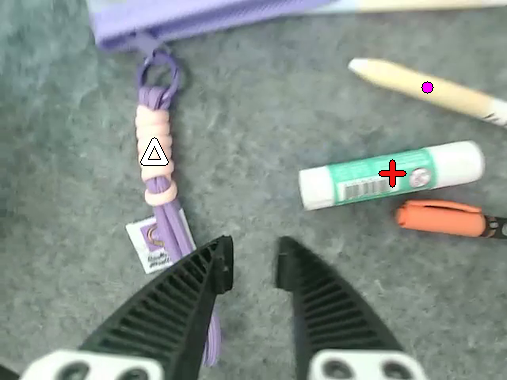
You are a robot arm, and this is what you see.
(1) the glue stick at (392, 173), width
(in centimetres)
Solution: Approx. 1.9 cm.
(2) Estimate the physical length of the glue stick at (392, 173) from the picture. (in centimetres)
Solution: Approx. 8.7 cm.
